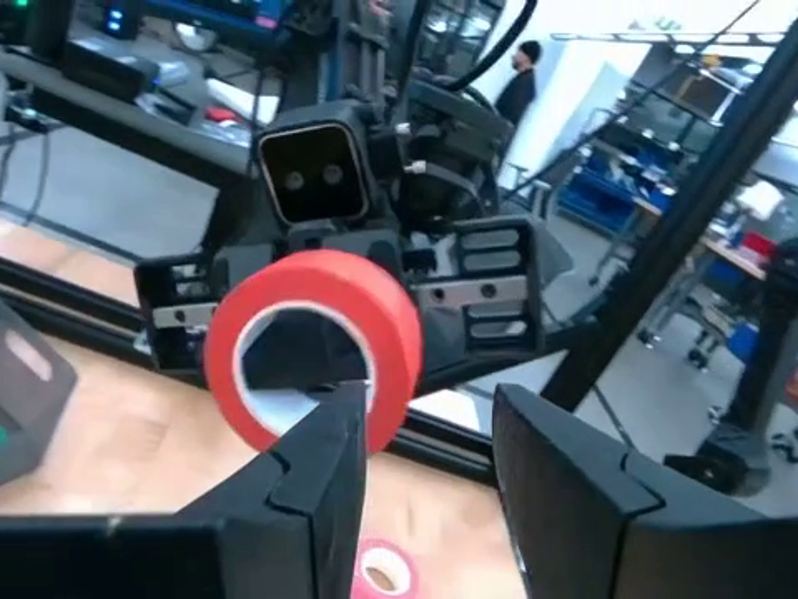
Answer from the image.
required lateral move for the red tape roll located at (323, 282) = left
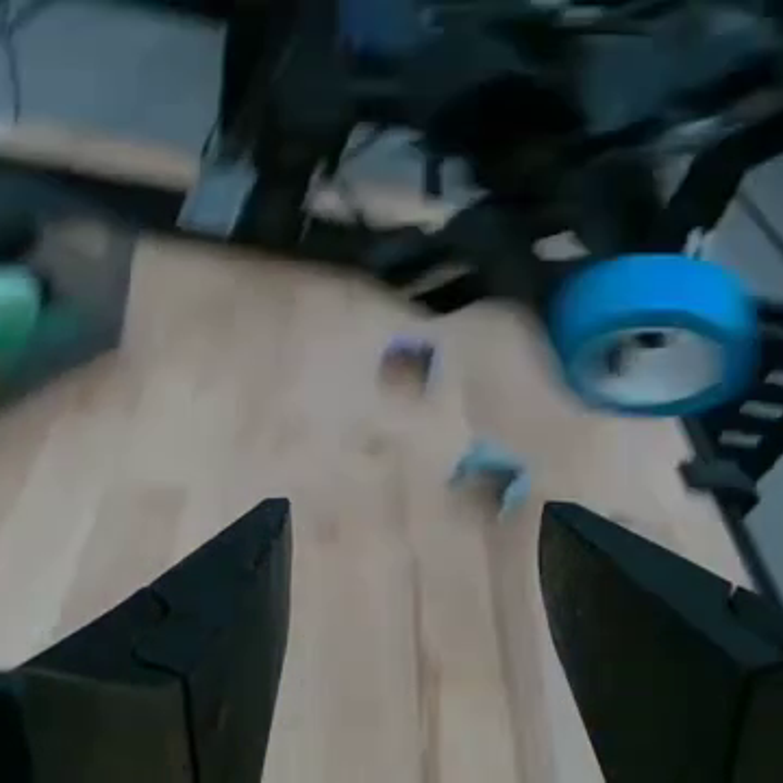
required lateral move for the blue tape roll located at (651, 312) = right
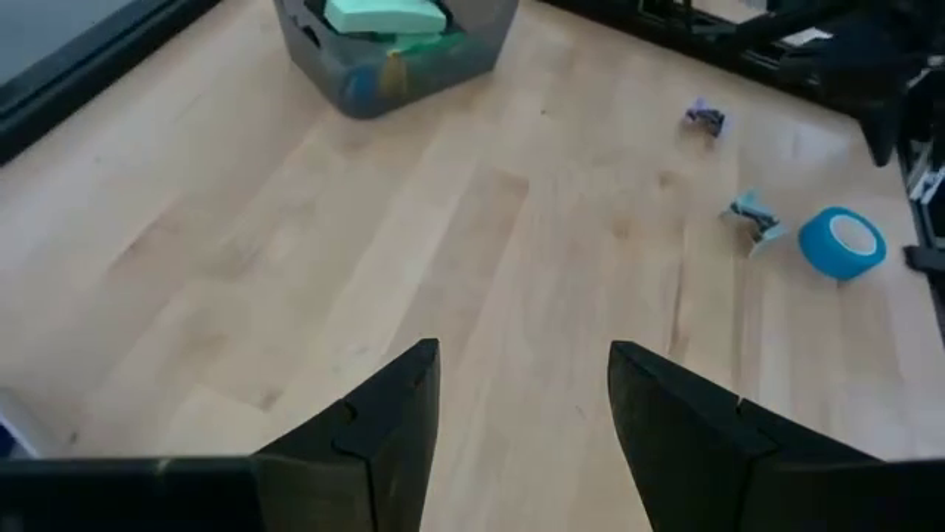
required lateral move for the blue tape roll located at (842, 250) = right
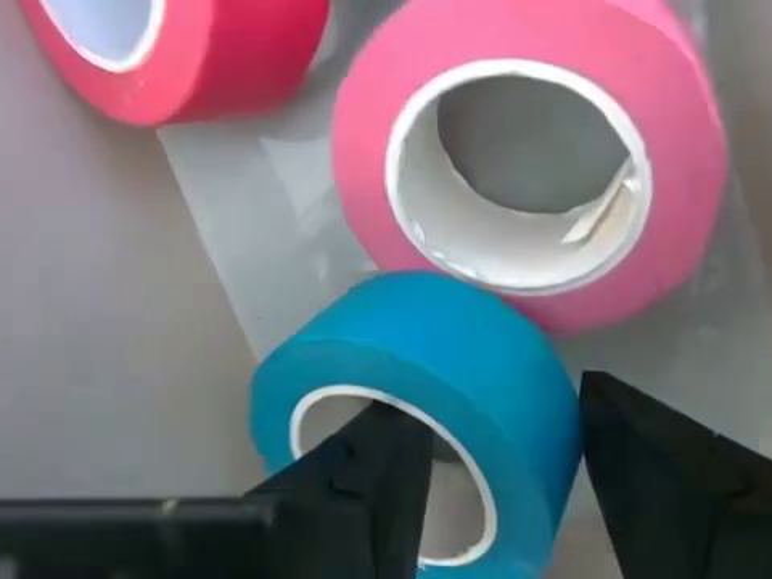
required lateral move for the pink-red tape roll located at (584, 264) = right
